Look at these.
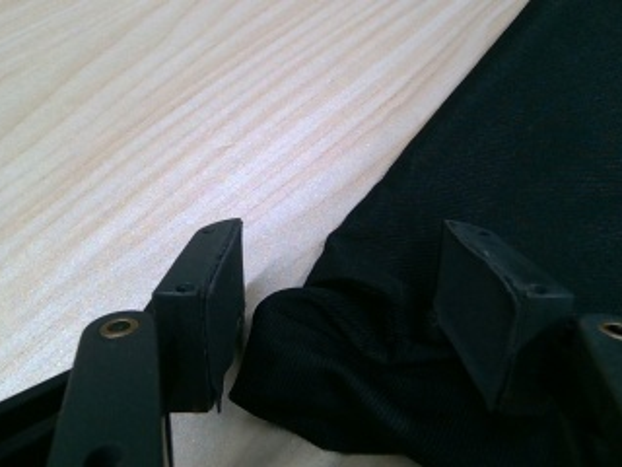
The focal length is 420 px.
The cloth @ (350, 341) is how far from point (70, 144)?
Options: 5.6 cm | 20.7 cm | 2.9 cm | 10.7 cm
10.7 cm
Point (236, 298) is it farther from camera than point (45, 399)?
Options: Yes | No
Yes
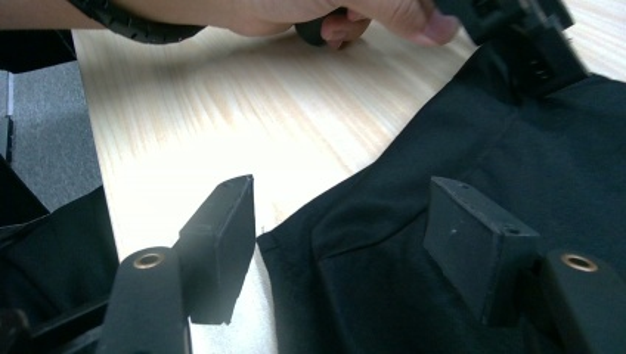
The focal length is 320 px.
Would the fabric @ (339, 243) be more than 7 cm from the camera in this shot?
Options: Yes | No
Yes
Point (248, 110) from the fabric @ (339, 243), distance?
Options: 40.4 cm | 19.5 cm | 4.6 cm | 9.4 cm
9.4 cm
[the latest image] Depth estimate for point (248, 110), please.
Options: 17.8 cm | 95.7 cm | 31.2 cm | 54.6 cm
17.8 cm
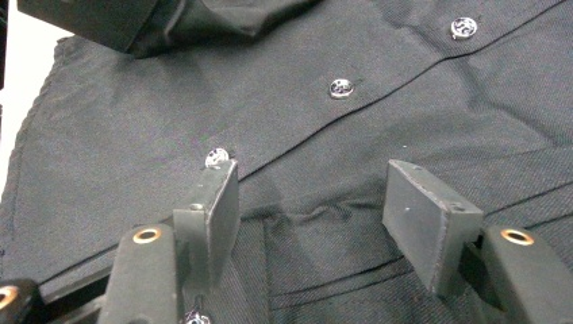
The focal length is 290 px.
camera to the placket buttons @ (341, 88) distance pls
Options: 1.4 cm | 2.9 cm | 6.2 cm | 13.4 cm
13.4 cm
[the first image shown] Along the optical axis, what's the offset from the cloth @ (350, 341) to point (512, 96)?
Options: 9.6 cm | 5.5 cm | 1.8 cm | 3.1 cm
5.5 cm
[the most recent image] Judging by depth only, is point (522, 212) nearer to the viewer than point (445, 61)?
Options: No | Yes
Yes
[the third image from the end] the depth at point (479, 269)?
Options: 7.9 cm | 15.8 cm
7.9 cm
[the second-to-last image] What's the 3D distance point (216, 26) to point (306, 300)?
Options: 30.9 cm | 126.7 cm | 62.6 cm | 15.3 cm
15.3 cm
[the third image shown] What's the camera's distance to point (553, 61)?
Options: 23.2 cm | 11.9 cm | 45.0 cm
11.9 cm
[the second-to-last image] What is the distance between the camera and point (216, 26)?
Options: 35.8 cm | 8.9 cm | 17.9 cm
17.9 cm
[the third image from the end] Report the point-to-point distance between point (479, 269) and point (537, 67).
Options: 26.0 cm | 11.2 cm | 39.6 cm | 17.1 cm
11.2 cm
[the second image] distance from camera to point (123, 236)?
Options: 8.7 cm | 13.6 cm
13.6 cm
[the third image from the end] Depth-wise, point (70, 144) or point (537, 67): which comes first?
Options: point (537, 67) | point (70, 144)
point (70, 144)
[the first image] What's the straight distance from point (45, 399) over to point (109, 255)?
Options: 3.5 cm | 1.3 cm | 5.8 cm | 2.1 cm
5.8 cm
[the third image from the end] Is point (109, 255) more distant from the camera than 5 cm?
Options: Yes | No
Yes
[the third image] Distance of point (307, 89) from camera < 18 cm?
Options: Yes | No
Yes
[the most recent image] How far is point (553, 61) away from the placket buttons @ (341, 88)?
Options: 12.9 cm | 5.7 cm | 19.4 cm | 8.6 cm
8.6 cm
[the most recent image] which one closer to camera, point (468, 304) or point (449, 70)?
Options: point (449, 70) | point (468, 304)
point (468, 304)
